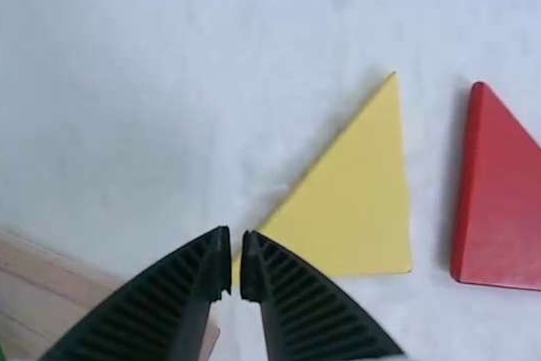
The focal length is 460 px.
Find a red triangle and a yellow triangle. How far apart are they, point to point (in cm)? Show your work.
Red triangle: at (509, 202), depth ≈ 15.5 cm
Yellow triangle: at (357, 202), depth ≈ 16.4 cm
Gap across the image ≈ 4.9 cm
Depth gap = 16.4 - 15.5 = 0.9 cm
Straight-line distance = √(gap across the image² + depth gap²) = √(4.9² + 0.9²) = 5.0 cm
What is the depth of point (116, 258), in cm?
18.5
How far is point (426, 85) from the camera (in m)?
0.163
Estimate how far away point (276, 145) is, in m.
0.172
